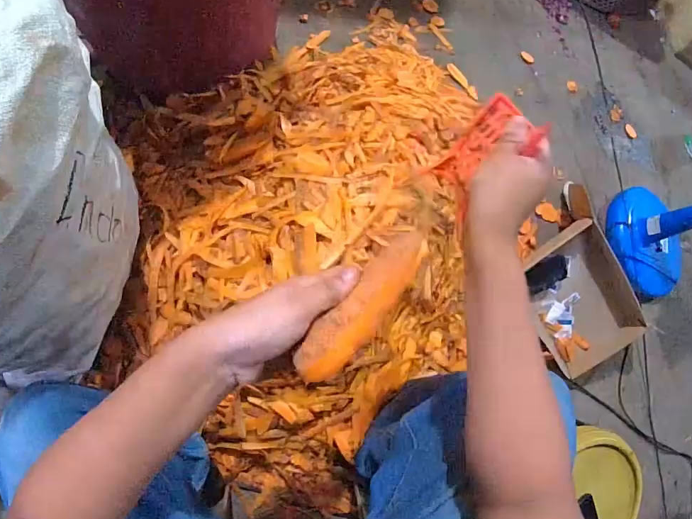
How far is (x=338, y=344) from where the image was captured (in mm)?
273

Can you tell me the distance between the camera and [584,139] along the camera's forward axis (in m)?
1.019

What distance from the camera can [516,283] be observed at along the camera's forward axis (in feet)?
1.023

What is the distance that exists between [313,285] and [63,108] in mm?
260

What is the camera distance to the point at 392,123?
2.242 feet

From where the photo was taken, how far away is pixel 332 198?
1.953 feet

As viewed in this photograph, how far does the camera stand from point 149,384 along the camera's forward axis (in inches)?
9.78

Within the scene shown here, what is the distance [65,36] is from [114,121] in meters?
0.574

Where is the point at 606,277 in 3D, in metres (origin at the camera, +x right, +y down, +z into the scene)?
(0.540, 0.024, 0.788)

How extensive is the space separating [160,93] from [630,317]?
105.7 centimetres

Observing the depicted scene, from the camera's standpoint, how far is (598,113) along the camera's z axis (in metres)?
1.049

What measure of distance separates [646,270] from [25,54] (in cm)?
121.0

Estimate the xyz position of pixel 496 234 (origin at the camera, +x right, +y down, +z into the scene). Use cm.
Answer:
(11.1, -2.0, 31.1)

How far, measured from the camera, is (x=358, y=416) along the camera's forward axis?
2.174ft

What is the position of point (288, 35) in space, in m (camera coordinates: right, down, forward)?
(-0.121, -0.517, 0.900)

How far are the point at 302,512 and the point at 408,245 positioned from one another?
68.1 cm

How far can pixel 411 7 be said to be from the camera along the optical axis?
0.979 metres
